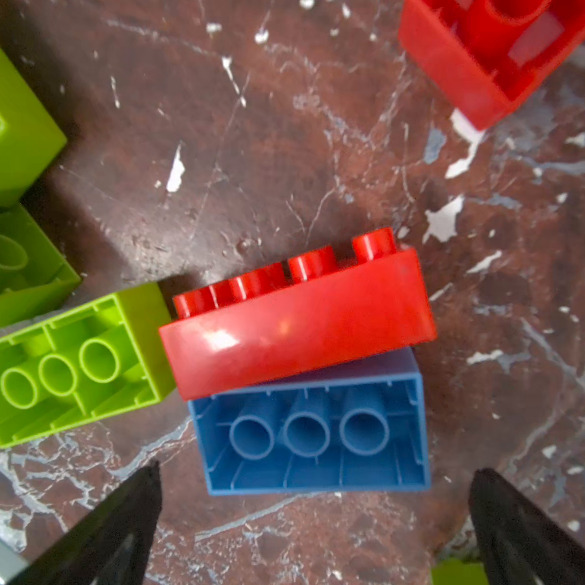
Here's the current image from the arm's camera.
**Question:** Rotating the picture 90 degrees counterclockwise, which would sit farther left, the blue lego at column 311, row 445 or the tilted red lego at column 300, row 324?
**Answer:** the tilted red lego

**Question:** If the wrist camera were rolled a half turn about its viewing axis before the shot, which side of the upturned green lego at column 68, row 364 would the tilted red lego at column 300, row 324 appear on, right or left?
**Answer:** left

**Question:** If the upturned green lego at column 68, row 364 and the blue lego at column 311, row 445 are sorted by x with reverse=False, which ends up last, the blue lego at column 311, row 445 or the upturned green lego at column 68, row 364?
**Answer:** the blue lego

